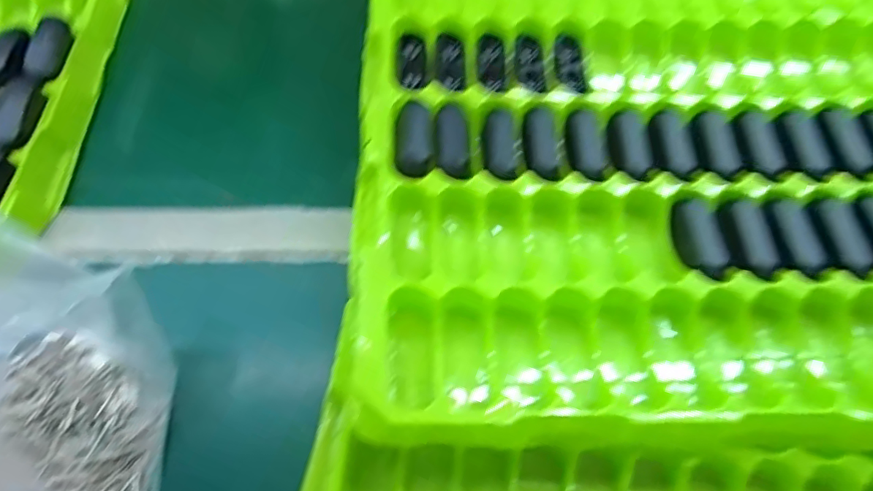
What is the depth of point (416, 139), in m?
0.356
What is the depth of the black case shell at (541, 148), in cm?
37.0
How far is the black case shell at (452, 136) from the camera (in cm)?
36.6
